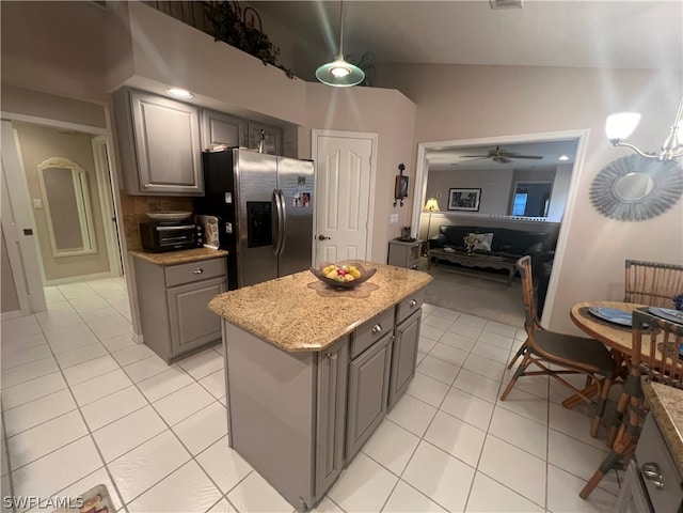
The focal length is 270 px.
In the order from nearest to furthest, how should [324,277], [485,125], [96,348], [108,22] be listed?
[324,277] < [108,22] < [96,348] < [485,125]

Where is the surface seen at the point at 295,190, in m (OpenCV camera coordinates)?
(-0.48, -0.68, 2.85)

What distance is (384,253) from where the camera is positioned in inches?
144

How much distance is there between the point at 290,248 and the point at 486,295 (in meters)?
3.31

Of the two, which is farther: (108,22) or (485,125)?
(485,125)

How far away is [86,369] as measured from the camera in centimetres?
227

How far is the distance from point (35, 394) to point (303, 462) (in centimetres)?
215

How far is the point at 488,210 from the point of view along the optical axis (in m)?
7.67

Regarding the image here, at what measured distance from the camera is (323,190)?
11.1 feet

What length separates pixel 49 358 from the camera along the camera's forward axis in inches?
94.4

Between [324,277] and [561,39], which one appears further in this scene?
[561,39]

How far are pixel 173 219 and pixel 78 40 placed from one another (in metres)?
1.41

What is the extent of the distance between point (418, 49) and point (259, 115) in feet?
6.46

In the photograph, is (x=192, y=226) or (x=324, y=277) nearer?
(x=324, y=277)

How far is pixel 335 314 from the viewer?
1.30 metres

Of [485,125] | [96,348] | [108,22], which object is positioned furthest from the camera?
[485,125]

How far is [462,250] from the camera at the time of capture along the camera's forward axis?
567 centimetres

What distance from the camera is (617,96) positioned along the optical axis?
99.2 inches

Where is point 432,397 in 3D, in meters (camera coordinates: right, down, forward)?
(0.70, 1.08, 2.11)

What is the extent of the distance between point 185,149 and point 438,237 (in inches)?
213

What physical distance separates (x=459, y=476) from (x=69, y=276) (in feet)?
18.6

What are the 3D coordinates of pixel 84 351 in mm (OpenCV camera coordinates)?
(-2365, 870, 2529)

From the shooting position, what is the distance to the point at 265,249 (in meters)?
2.69
